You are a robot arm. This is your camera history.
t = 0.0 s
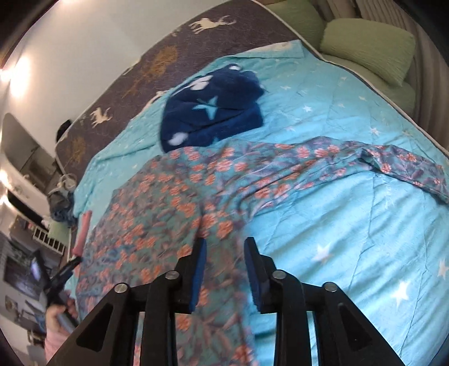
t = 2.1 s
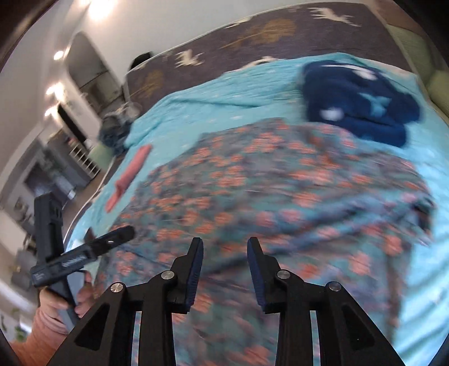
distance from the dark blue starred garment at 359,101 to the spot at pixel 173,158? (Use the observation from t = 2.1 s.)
0.361 m.
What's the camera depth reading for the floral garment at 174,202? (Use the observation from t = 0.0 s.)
0.224 m.
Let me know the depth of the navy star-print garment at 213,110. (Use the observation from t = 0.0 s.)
0.237 m.
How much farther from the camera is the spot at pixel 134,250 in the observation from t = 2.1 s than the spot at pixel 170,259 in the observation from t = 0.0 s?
0.048 m.
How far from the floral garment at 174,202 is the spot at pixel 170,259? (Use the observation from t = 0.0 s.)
0.080 m.
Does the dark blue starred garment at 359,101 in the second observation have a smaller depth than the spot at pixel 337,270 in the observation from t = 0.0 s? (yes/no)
No.
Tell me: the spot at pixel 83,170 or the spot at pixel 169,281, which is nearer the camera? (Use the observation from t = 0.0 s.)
The spot at pixel 169,281.
